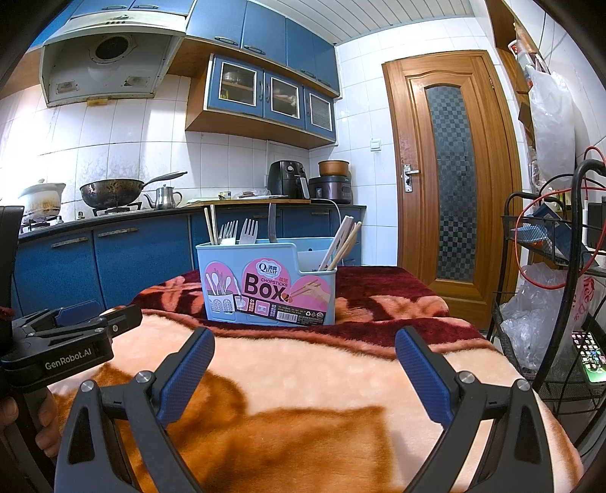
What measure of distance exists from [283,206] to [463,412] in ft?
3.69

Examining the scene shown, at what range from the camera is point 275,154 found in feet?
5.31

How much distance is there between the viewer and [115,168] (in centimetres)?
85.4

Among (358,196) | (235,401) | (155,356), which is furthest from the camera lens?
(358,196)

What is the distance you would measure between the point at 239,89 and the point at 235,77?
90 millimetres

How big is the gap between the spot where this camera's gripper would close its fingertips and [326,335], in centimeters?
14.4

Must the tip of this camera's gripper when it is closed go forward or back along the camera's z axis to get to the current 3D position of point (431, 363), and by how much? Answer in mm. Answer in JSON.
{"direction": "back", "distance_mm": 53}

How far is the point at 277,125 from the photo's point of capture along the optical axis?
1265mm

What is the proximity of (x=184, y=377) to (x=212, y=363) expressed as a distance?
0.495 ft

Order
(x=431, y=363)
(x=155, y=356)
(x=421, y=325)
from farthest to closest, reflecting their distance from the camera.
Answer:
(x=421, y=325), (x=155, y=356), (x=431, y=363)

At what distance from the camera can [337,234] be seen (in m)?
0.29

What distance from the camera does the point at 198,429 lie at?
4.78 inches

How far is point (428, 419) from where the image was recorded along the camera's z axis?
12.0cm

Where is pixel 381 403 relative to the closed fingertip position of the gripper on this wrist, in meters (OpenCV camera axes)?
(0.059, 0.071, 0.019)

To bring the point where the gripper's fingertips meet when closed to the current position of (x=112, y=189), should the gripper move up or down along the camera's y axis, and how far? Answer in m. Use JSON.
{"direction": "up", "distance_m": 0.319}

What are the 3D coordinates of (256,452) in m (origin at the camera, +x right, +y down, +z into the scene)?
(-0.030, 0.118, 0.108)

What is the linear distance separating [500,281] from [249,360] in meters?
0.63

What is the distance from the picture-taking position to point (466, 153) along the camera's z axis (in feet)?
3.37

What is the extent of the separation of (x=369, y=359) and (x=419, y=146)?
1.44 metres

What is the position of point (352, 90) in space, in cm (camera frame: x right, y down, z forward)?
(38.5, -137.9, 145.2)

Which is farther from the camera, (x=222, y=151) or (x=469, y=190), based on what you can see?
(x=222, y=151)

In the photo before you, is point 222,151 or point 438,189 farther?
point 222,151

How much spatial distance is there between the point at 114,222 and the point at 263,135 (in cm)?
118.8

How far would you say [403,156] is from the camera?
1269mm

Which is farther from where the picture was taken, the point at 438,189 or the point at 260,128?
the point at 260,128

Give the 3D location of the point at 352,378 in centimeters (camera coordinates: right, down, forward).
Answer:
(4.2, 10.1, 18.2)

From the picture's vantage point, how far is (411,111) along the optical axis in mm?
1148
